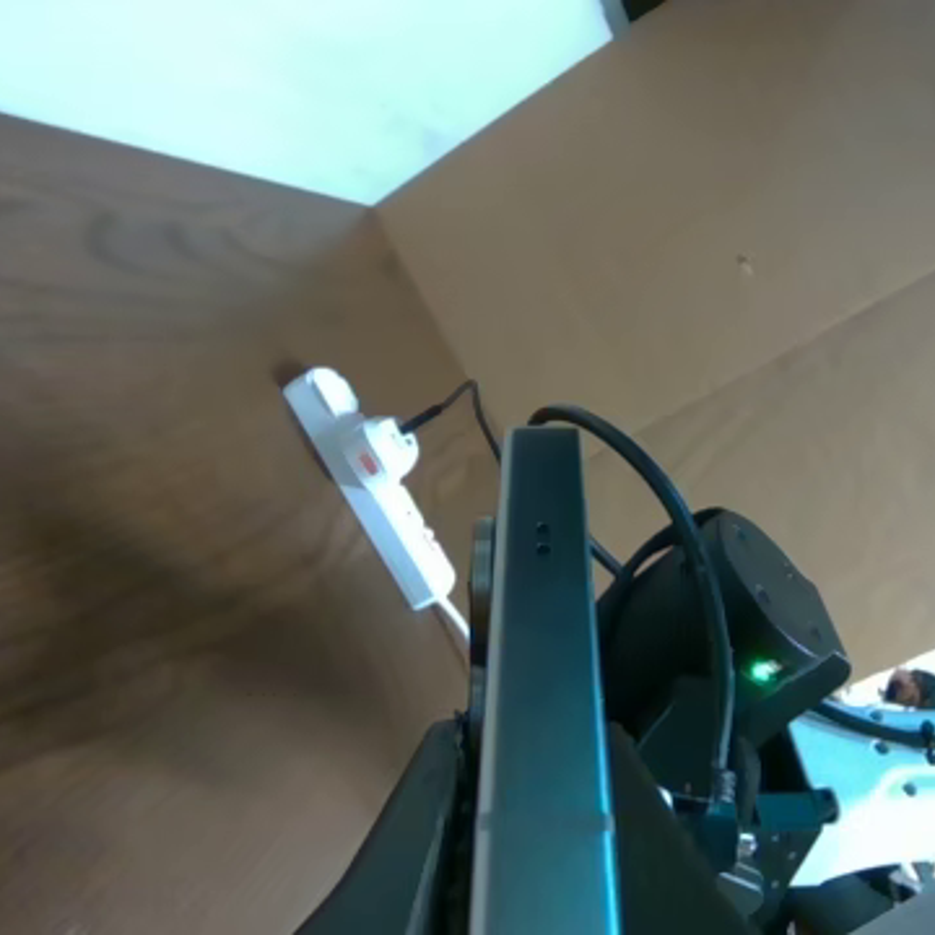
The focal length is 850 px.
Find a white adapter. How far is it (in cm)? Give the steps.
Location: (367, 453)
Endpoints: (319, 370), (451, 585)
Size in the image = sqrt((451 - 319)**2 + (585 - 370)**2) = 252 px
True size ~ 20.8 cm
Depth = focal length * true size / size in the image = 850 * 20.8 / 252 = 70.2 cm
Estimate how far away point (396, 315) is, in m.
0.99
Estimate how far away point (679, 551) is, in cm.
26.3
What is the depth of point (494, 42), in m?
0.83
